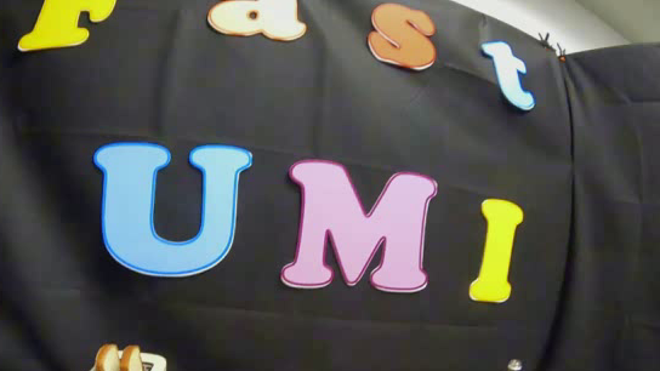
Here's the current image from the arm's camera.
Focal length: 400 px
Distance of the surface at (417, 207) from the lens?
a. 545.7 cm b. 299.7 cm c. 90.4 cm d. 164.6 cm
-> c
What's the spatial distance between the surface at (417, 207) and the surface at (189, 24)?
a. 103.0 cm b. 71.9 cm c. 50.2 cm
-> b
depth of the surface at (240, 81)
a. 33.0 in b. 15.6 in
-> a
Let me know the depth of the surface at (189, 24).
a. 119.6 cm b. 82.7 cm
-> b
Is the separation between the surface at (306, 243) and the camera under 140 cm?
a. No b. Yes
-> b
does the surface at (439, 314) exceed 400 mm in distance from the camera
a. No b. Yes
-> b
